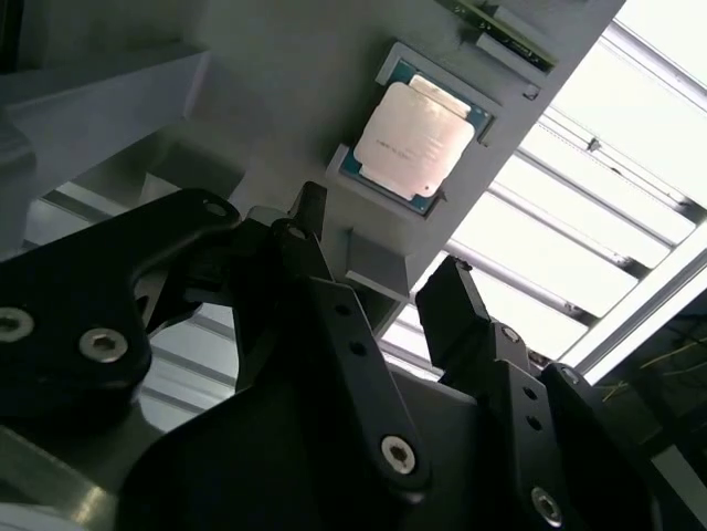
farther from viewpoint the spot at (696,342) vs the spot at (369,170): the spot at (696,342)
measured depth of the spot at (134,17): 7.1 inches
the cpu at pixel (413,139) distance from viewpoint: 7.4 inches
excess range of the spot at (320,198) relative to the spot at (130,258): 2.3 inches
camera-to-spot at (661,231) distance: 9.2 inches
